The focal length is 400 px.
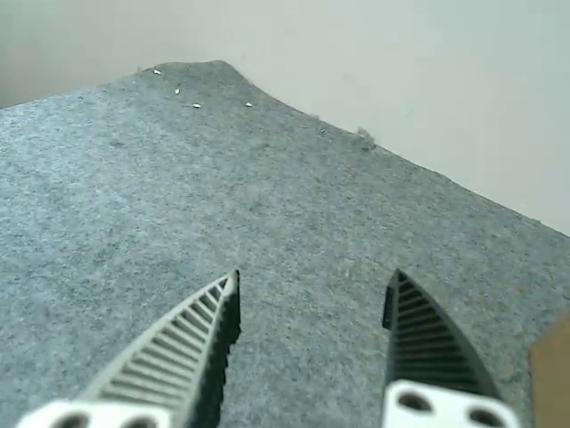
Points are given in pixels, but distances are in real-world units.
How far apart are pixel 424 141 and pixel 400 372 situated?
15.12 inches

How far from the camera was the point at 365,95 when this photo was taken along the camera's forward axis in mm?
441

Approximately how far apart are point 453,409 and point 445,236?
0.257 metres

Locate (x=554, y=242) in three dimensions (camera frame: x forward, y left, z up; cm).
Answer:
(32.7, -22.0, -2.1)

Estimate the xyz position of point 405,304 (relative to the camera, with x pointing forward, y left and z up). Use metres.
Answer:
(0.109, -0.033, -0.024)

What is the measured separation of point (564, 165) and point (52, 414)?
46.0cm

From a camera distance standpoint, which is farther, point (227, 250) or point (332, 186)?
point (332, 186)

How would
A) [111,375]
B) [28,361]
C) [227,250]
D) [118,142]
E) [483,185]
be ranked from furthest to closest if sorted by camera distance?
[483,185]
[118,142]
[227,250]
[28,361]
[111,375]

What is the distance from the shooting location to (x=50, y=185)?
27.6 cm

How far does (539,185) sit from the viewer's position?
1.322 ft

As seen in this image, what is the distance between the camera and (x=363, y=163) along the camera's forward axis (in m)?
0.358

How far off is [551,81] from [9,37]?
2.718 feet

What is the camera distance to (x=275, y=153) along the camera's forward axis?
344 millimetres

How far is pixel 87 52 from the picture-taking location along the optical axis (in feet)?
2.036

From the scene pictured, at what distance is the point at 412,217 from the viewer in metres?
0.318

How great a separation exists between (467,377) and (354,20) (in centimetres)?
40.8

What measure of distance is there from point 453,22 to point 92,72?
0.536m

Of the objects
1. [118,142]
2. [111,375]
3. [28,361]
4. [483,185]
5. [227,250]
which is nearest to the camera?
[111,375]

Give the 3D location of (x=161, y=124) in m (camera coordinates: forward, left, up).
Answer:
(0.344, 0.104, 0.079)

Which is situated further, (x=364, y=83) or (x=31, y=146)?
(x=364, y=83)

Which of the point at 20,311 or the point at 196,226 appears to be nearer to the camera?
the point at 20,311

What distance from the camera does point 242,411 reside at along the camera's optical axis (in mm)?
196

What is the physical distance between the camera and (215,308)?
108 millimetres
